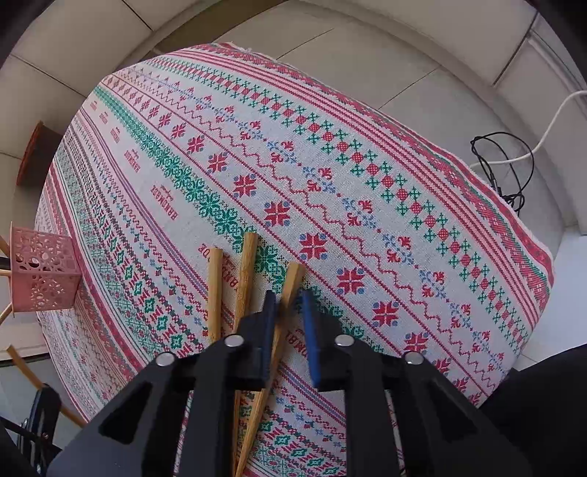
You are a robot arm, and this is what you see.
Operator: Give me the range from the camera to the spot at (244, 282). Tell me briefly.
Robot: Roughly 13.0cm.
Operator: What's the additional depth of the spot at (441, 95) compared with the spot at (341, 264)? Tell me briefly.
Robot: By about 22.9cm.
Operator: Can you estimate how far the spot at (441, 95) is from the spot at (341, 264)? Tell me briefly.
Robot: approx 53.2cm
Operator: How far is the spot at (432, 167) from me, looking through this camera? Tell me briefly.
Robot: Its depth is about 11.4cm.
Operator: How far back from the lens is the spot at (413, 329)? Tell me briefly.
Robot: Roughly 11.0cm from the viewpoint.
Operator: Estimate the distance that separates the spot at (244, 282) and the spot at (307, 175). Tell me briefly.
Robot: They're about 7.3cm apart.
